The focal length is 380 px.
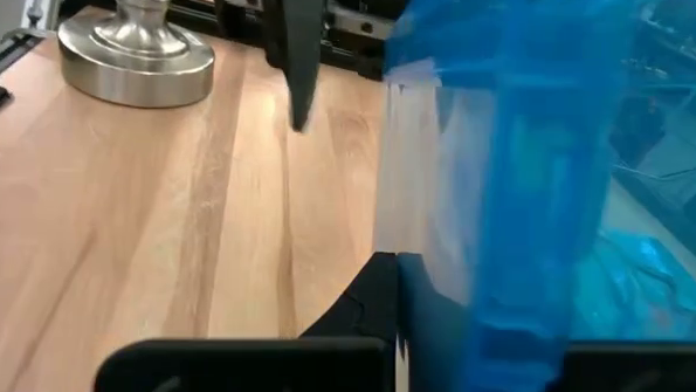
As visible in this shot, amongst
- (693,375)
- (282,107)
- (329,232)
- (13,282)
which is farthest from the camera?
(282,107)

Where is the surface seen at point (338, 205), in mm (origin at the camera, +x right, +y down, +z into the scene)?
(-7, 8, 318)

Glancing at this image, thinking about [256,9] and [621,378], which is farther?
[256,9]

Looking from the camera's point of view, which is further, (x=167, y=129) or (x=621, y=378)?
(x=167, y=129)

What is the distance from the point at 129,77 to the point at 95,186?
0.114 metres

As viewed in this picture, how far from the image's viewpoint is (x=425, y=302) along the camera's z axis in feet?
0.255

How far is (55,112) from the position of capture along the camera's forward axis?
0.301m

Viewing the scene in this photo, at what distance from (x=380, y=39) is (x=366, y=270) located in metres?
0.160

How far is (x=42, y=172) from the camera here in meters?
0.253

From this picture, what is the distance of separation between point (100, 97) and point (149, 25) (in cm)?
7.7

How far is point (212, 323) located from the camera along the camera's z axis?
20.9 centimetres

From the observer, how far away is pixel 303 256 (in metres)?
0.264

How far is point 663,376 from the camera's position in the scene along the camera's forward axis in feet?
0.115

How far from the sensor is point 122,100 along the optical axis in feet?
1.081

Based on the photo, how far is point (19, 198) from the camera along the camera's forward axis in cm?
23.3

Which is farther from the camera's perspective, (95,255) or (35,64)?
(35,64)

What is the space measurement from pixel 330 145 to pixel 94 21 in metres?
0.242

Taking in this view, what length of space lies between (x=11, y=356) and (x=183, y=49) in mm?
284

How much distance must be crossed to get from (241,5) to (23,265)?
0.587ft

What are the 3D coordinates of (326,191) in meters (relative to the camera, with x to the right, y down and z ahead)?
(-0.018, -0.004, 0.327)

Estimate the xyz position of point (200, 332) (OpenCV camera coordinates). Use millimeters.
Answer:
(-78, 73, 203)

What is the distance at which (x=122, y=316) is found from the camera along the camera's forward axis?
0.198 m

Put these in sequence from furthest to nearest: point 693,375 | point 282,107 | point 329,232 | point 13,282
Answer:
point 282,107
point 329,232
point 13,282
point 693,375
